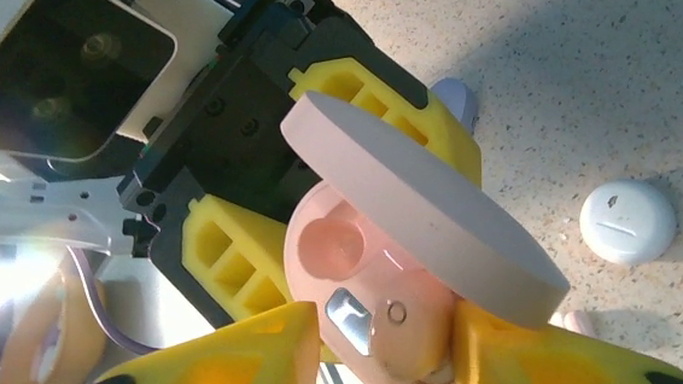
(1) The pale glossy earbud seen at (410, 329) width, in cm?
Solution: Approx. 1.6 cm.
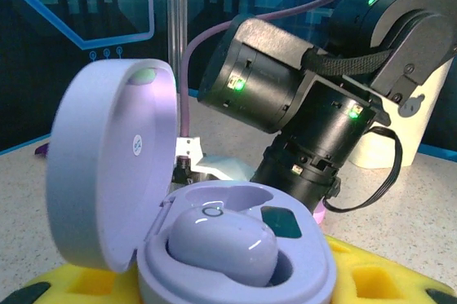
(2) The earbud seen at (228, 242) width, in cm?
Solution: Approx. 1.1 cm.
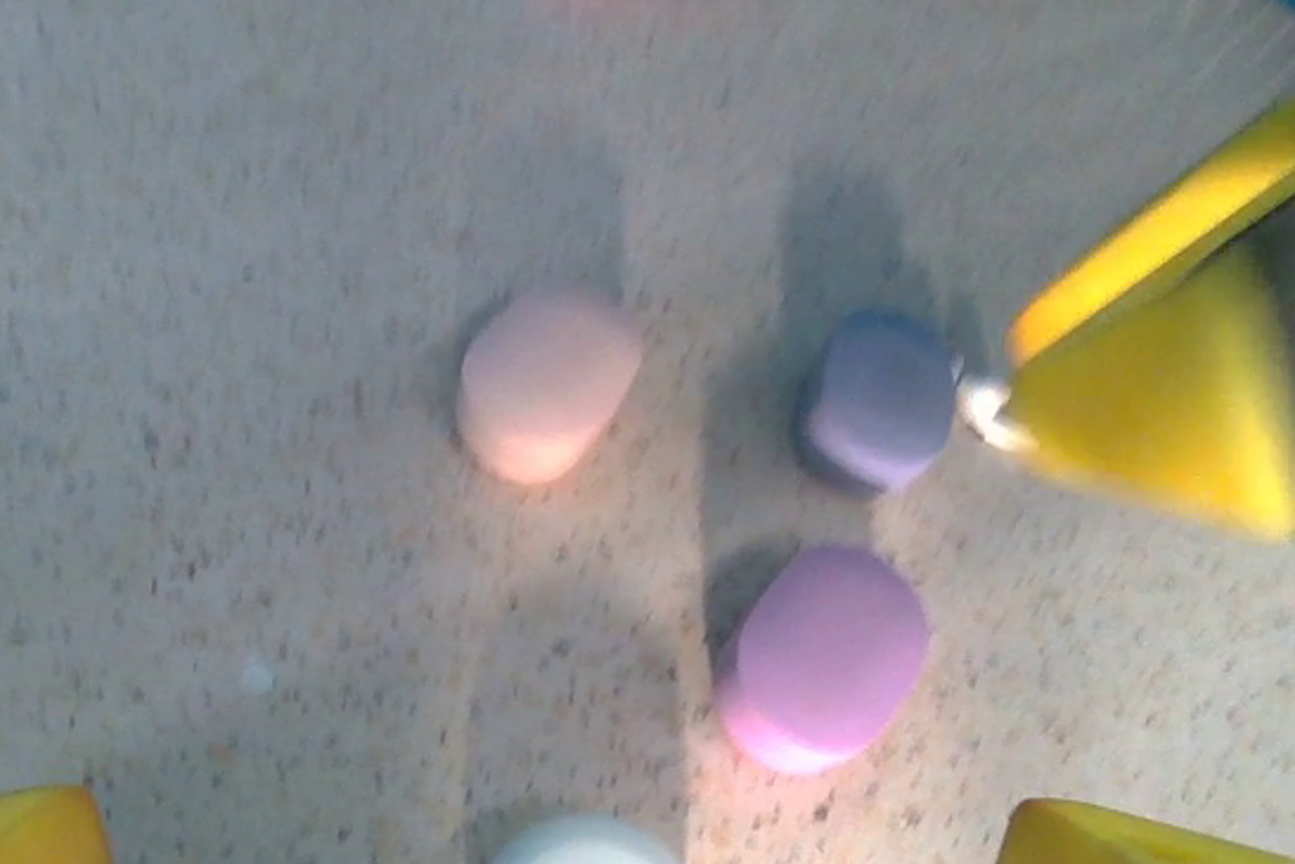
(3) The lilac charging case seen at (825, 661) width, in cm?
Solution: Approx. 3.9 cm.
